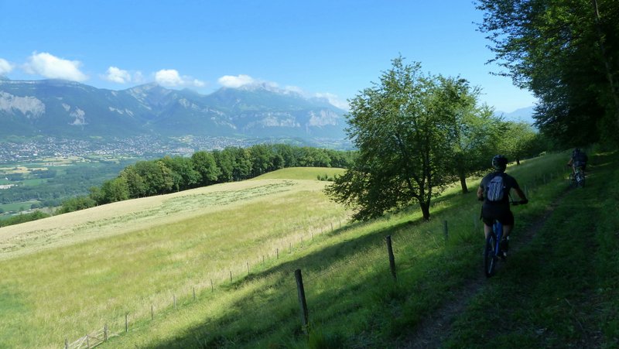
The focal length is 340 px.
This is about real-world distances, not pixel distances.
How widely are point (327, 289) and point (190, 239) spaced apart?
33756 millimetres

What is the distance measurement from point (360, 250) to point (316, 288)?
741 centimetres

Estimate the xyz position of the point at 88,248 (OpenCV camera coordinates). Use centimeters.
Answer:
(-2760, 918, 4253)

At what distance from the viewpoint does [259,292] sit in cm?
1825

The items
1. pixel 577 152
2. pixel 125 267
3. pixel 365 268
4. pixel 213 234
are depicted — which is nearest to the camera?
pixel 365 268

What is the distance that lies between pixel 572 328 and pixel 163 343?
13548 millimetres

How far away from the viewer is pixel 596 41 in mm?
16281

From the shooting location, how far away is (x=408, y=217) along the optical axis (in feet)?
87.5

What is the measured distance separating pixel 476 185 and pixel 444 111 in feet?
57.0

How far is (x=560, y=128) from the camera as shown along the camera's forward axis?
2816 centimetres

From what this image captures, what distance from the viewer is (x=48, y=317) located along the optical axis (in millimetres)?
22609

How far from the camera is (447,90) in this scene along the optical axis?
2353 centimetres

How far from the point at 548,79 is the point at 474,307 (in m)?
24.3

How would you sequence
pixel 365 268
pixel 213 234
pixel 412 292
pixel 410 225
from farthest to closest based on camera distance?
pixel 213 234 → pixel 410 225 → pixel 365 268 → pixel 412 292

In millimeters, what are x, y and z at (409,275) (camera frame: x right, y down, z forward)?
(2633, 2643, 8945)

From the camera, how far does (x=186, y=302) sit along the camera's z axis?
2214cm

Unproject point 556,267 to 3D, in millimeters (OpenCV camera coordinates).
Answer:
(5668, 2129, 7805)

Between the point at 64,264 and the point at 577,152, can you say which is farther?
the point at 64,264

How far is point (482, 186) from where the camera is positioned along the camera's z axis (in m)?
8.45

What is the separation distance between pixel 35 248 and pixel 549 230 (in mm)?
58197

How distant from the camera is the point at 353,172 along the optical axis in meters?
22.7

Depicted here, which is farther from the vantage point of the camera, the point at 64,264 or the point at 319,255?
the point at 64,264

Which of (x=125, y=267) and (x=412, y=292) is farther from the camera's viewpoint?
(x=125, y=267)
